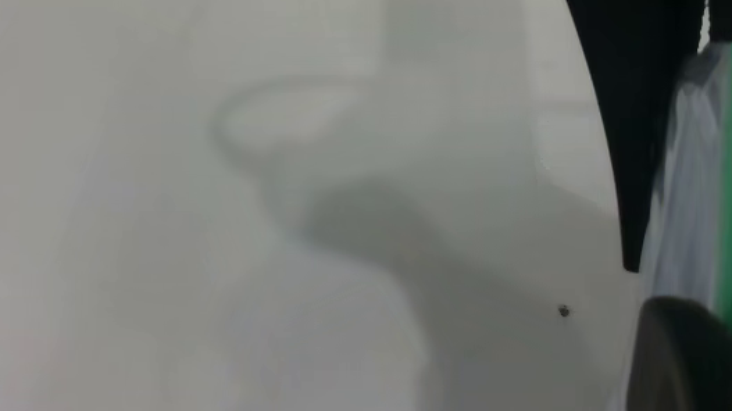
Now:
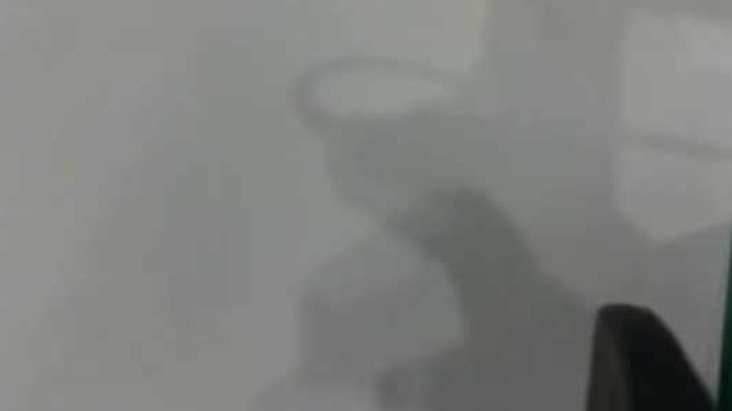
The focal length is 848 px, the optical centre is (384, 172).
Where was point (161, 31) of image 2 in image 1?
[46, 25]
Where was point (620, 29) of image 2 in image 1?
out of view
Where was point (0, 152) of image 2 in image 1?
out of view
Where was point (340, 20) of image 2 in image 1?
out of view
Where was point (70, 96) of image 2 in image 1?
out of view
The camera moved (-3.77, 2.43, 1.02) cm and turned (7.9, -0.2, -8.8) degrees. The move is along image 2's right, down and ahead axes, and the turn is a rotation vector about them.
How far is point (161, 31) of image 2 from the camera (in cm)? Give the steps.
Match in image 1: (46, 25)
Lens distortion: small
Corrected for the turn = (46, 25) rotated by (-7.9, 0.2, 8.8) degrees = (73, 95)
Shift in x = 73 - 161 = -88 px
Pixels from centre = 73 - 384 = -311 px
Depth = (focal length * move right - pixels from centre * move ahead) / shift = (848 * (-3.77) - (-311) * 1.02) / (-88) = (-3196.96 - (-317.22)) / (-88) = -2879.74 / (-88) = 32.7 cm
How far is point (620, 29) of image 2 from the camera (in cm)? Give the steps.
Match in image 1: out of view, so can't triangulate
Depth ~ 35.0 cm
